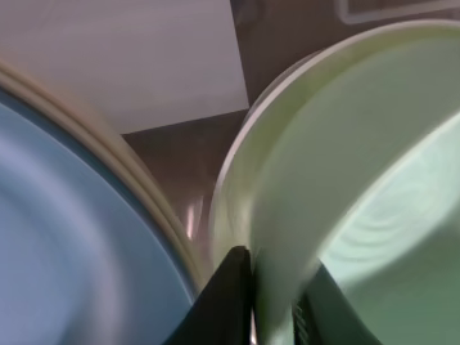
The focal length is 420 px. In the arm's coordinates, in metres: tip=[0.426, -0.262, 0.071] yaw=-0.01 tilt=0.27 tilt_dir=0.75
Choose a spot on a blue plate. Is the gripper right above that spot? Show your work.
Blue plate: pixel (22, 260)
Going straight down, the gripper lands at: (238, 156)
Error right in the image ≈ -0.075 m
Error up in the image ≈ -0.026 m
Image right, in the arm's axes = (cos(yaw), sin(yaw)) = (cos(-0.01), sin(-0.01)) = (1.000, -0.010)
Image up, in the arm's axes = (-sin(yaw), cos(yaw)) = (0.010, 1.000)
Move = error right × image right + error up × image up = -0.075 × (1.000, -0.010) + (-0.026) × (0.010, 1.000) = (-0.075, -0.025) m
Target = tip + move = (0.426, -0.262) + (-0.075, -0.025) = (0.351, -0.287) m
Length of the move = √((-0.075)² + (-0.025)²) = 0.079 m
Lined up (within 0.02 m)? 0.079 ≥ 0.02, so no
